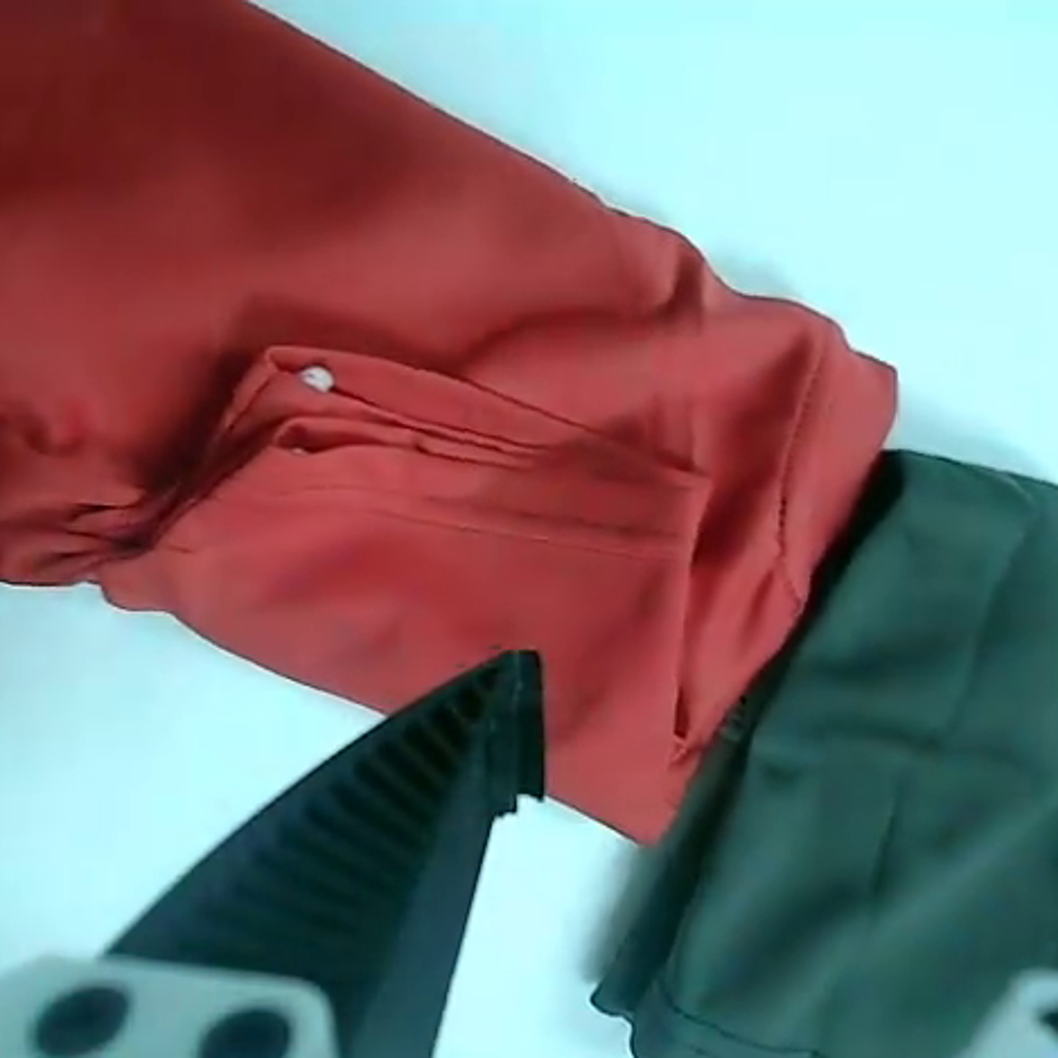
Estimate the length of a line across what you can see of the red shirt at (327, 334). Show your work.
Actual size ≈ 12.5 cm
Edges: (216, 639), (414, 99)
Apparent size = √((414 - 216)² + (639 - 99)²) = 575 px
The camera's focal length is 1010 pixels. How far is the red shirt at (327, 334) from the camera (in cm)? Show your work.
Distance = focal length · actual size / apparent size = 1010 · 12.5 / 575 = 22.0 cm
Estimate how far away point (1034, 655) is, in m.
0.245
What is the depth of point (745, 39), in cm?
24.4
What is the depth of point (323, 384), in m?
0.216
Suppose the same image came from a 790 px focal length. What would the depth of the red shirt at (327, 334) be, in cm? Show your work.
Distance = focal length · actual size / apparent size = 790 · 12.5 / 575 = 17.2 cm
